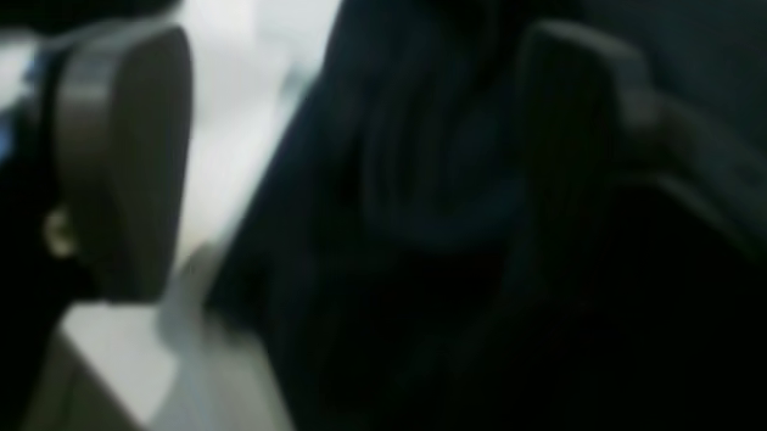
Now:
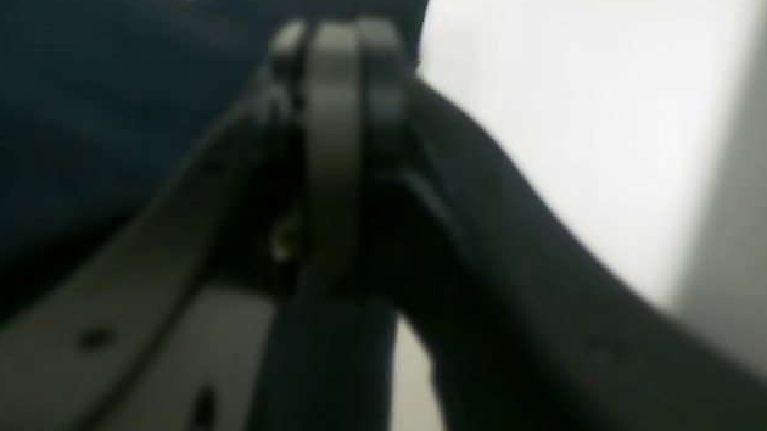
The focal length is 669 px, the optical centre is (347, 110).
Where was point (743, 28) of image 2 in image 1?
out of view
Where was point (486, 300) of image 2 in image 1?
on the gripper
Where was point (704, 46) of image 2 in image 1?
out of view
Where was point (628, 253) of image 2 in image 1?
out of view
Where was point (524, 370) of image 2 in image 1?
on the gripper
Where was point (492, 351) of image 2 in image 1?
on the gripper
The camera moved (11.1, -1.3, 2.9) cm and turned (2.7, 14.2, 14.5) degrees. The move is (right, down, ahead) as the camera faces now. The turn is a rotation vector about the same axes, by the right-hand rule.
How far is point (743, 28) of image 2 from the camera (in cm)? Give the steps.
Same point in image 1: out of view, so can't triangulate
Estimated depth: about 23.6 cm
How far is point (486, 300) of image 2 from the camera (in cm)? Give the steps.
Same point in image 1: it moves with the camera, so can't triangulate
Estimated depth: about 6.8 cm
